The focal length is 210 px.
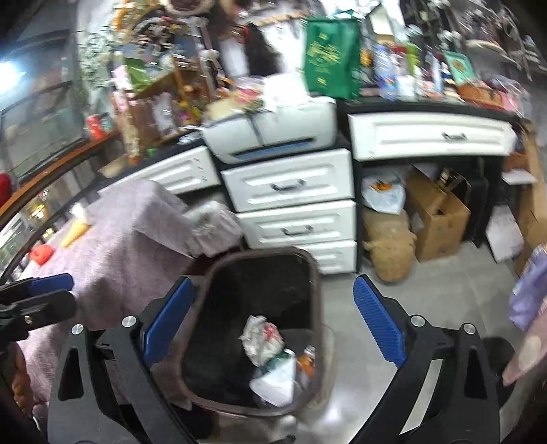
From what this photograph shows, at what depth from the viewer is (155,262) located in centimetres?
31.2

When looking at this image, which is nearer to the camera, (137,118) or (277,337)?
(277,337)

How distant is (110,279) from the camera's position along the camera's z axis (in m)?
0.207

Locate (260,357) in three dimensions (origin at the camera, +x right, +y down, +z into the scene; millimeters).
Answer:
(-33, 322, 421)

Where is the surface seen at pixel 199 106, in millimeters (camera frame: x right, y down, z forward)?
(-368, -569, 878)

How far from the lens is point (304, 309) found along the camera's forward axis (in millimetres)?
481

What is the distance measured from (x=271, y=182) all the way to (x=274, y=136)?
17.5cm

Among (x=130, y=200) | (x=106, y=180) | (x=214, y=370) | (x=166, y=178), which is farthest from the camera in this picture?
(x=106, y=180)

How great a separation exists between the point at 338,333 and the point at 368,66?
1101 mm

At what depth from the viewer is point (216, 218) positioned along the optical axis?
0.797 metres

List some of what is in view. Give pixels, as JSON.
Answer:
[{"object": "bright light", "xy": [9, 73]}]

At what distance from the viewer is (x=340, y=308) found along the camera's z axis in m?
0.805

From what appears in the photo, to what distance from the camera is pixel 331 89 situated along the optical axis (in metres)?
0.580

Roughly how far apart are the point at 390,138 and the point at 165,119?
0.959 meters

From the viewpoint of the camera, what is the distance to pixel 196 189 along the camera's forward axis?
799 millimetres

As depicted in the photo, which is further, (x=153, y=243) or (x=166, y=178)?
(x=166, y=178)

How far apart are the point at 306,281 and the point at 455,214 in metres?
0.780

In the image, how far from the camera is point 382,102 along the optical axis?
500mm
